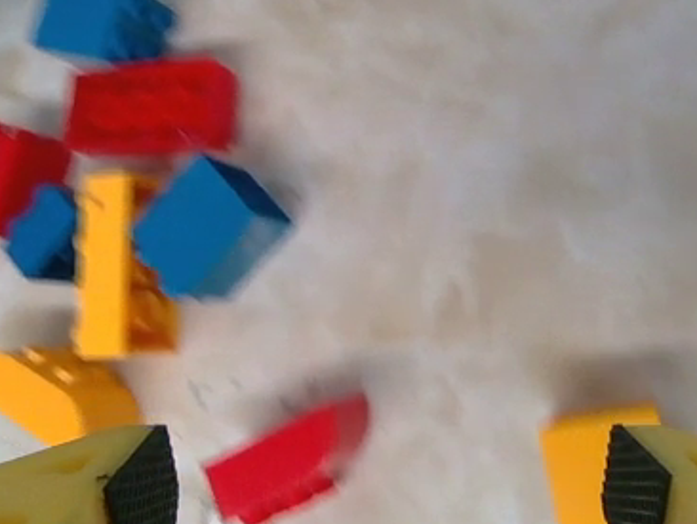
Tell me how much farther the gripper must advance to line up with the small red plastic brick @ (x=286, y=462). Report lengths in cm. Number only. 9.6
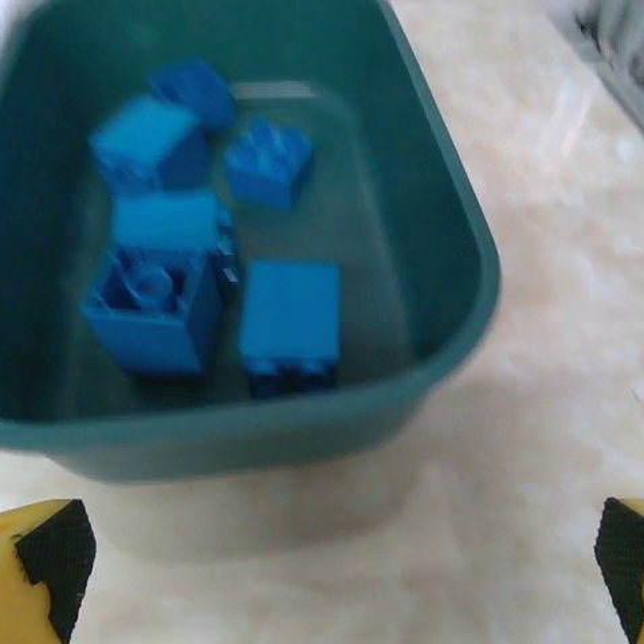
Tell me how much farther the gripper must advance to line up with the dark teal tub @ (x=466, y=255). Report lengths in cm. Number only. 8.6
